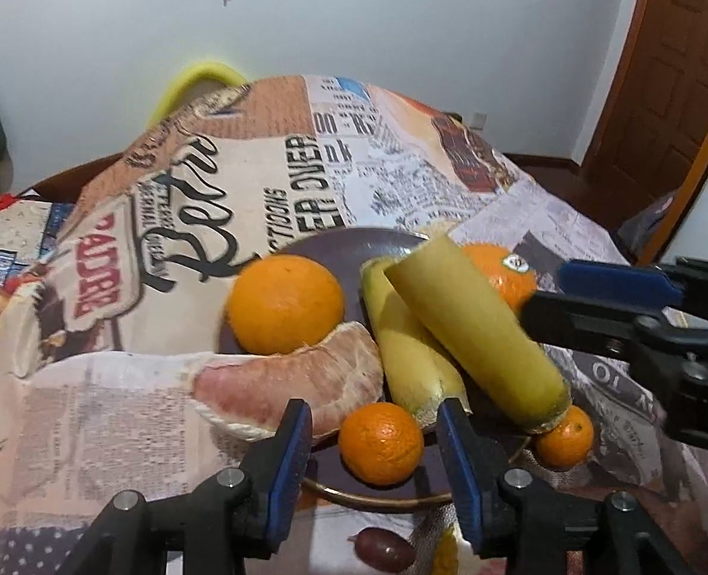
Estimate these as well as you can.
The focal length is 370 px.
1. How long would a straight line from the surface at <593, 175> to the surface at <218, 548> be?
That's roughly 97 in.
2. Distance from camera: which is greater, the surface at <352, 484> or the surface at <593, 175>?
I think the surface at <593, 175>.
3. From this vantage point, how far off is the surface at <218, 548>?
The depth is 2 in.
4. Ranking the surface at <317, 195> and the surface at <244, 514> by distance from the camera, which comes out farther?
The surface at <317, 195> is deeper.
